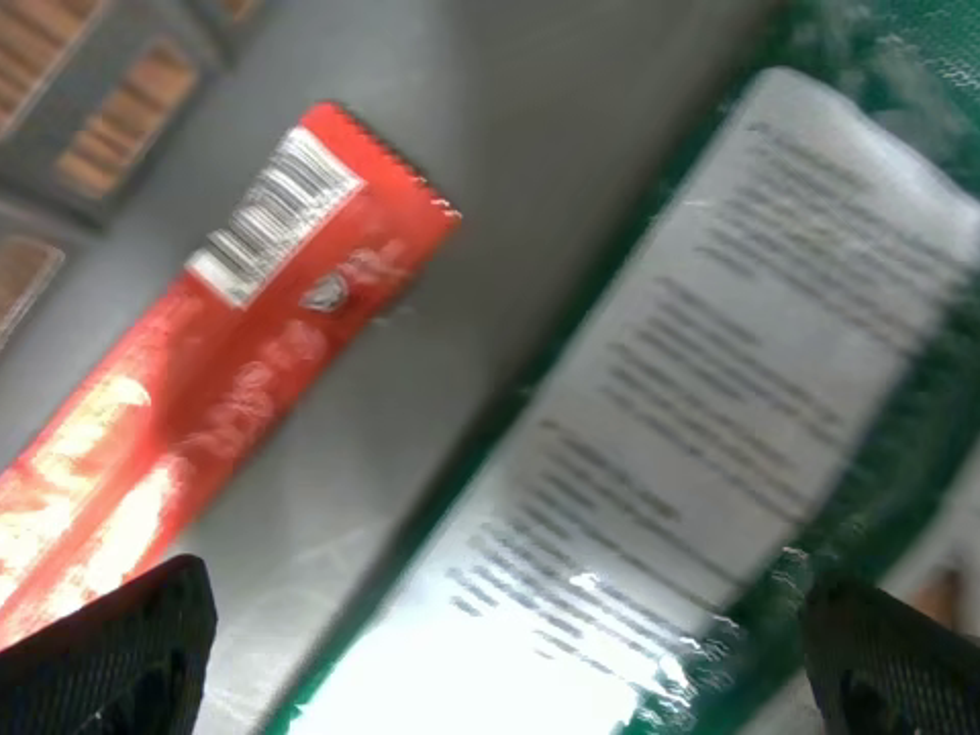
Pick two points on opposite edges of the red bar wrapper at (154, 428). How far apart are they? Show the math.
True size ≈ 2.9 cm
Opposite edges: (91, 374), (222, 485)
Size in pixels = √((222 - 91)² + (485 - 374)²) = 172 px
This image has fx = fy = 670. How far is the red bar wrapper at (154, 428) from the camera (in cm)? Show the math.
Distance = focal length · true size / size in pixels = 670 · 2.9 / 172 = 11.3 cm
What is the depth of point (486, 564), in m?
0.12
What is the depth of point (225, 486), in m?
0.12
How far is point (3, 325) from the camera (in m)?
0.10
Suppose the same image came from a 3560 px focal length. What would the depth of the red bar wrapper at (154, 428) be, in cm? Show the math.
Distance = focal length · true size / size in pixels = 3560 · 2.9 / 172 = 60.0 cm
